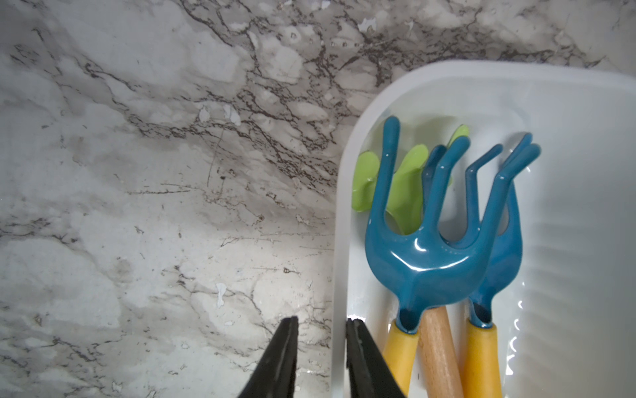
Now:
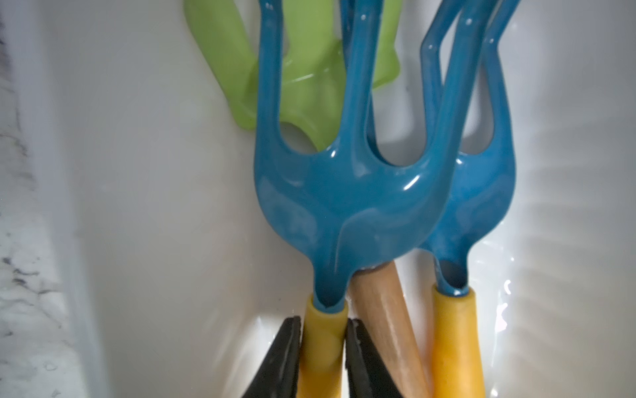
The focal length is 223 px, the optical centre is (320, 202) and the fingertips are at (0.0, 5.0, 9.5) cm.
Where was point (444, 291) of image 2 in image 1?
[475, 323]
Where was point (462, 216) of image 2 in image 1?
[489, 275]
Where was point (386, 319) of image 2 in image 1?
[439, 340]
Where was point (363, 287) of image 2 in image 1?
[427, 318]
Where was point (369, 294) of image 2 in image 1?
[430, 322]
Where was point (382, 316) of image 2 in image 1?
[437, 338]
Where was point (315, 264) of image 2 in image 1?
[400, 301]
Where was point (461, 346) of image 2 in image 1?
[486, 363]
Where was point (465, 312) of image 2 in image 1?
[489, 340]
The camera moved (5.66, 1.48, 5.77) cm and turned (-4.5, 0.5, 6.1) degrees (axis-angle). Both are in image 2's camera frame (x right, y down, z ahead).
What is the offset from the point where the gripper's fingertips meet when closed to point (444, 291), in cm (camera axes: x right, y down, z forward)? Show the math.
Match in image 1: (475, 323)
Lens distortion: small
With the camera's turn undone = (475, 323) rotated by (4.5, -0.5, -6.1) degrees = (477, 285)
Shift in x = 477 - 444 = 33 px
Pixels from centre = 477 - 320 = 157 px
Depth = (focal length * move right - pixels from centre * move ahead) / shift = (223 * 5.66 - 157 * 5.77) / 33 = (1262.18 - 905.89) / 33 = 356.29 / 33 = 10.8 cm
Right of the camera ≈ 6.0 cm
Down from the camera ≈ 4.0 cm
From the fingertips = (right, down, depth) - fingertips = (6.0, 4.0, 10.8) - (0.0, 5.0, 9.5) = (6.0, -1.0, 1.3) cm
Between the fingers? no
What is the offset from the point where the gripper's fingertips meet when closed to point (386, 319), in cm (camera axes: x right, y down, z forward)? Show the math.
Match in image 1: (439, 340)
Lens distortion: small
With the camera's turn undone = (439, 340) rotated by (4.5, -0.5, -6.1) degrees = (444, 304)
Shift in x = 444 - 386 = 58 px
Pixels from centre = 444 - 320 = 124 px
Depth = (focal length * move right - pixels from centre * move ahead) / shift = (223 * 5.66 - 124 * 5.77) / 58 = (1262.18 - 715.48) / 58 = 546.7 / 58 = 9.4 cm
Right of the camera ≈ 2.8 cm
Down from the camera ≈ 4.6 cm
From the fingertips = (right, down, depth) - fingertips = (2.8, 4.6, 9.4) - (0.0, 5.0, 9.5) = (2.8, -0.4, -0.1) cm
Between the fingers? maybe
